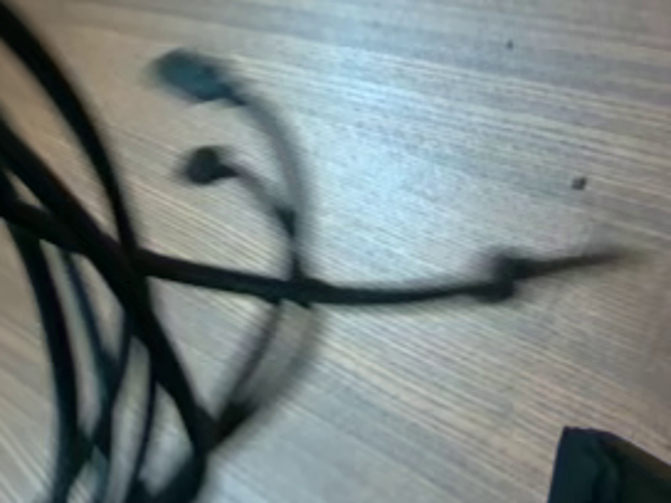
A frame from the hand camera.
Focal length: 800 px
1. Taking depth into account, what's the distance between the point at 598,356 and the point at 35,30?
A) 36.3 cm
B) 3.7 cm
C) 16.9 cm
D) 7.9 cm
A) 36.3 cm
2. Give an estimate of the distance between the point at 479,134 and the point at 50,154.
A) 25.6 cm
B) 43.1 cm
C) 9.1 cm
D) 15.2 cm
A) 25.6 cm
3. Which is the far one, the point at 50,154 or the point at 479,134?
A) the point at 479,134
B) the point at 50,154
B) the point at 50,154
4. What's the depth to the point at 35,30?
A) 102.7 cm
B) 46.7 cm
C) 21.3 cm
B) 46.7 cm
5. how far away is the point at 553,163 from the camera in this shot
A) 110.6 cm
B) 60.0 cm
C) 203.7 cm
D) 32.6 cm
D) 32.6 cm
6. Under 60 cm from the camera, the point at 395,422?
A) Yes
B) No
A) Yes
